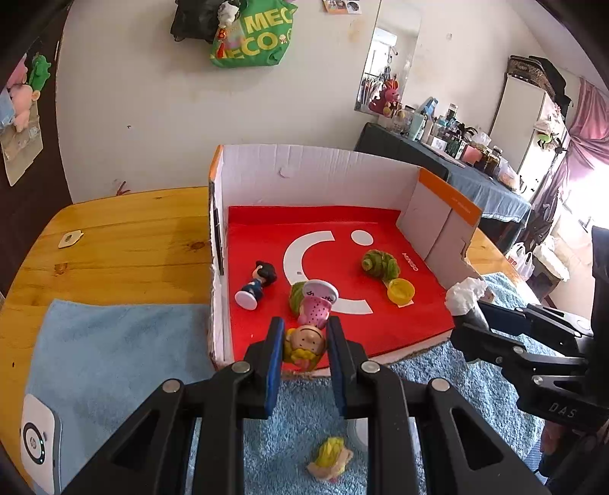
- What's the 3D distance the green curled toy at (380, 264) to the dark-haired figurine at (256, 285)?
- Roughly 0.137 m
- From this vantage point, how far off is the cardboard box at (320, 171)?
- Roughly 0.278 m
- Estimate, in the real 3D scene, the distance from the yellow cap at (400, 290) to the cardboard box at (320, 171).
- Roughly 0.173 m
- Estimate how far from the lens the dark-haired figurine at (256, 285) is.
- Roughly 0.206 m
